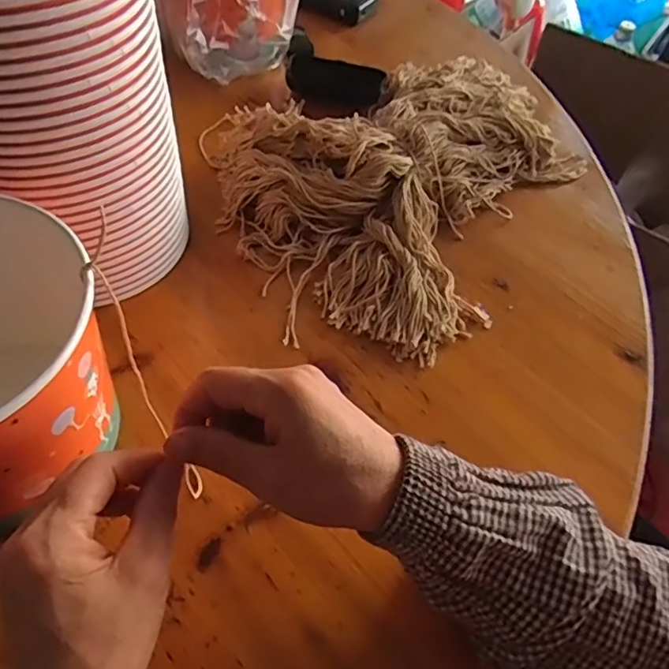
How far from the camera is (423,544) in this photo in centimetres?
26.0

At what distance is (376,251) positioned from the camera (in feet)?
1.554

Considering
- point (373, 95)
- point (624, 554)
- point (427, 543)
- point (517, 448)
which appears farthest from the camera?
point (373, 95)

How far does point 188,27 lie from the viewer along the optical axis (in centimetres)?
56.9

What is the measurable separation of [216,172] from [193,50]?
153 millimetres

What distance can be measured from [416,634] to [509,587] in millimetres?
83

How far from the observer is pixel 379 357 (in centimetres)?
43.4

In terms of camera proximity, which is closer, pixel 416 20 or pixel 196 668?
pixel 196 668

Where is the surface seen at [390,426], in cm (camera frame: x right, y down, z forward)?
(4.1, 6.6, 40.6)

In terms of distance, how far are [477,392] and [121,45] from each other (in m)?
0.327

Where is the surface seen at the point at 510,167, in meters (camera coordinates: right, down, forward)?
(0.176, -0.167, 0.564)

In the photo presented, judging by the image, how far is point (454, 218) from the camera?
1.726ft

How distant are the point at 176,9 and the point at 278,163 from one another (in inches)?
8.86

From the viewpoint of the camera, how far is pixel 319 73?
0.672 meters

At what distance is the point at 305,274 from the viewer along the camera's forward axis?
1.548ft

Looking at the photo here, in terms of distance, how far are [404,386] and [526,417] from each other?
9.3 cm

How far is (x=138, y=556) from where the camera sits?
23.9 cm

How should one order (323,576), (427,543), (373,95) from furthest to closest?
(373,95) > (323,576) > (427,543)

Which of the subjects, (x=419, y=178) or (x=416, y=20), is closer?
(x=419, y=178)

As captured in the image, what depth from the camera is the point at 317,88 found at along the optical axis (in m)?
0.676

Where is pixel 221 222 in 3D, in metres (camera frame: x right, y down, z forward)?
(-0.102, -0.101, 0.505)

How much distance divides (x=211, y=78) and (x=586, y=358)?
1.606ft

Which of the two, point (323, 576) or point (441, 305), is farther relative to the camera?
point (441, 305)
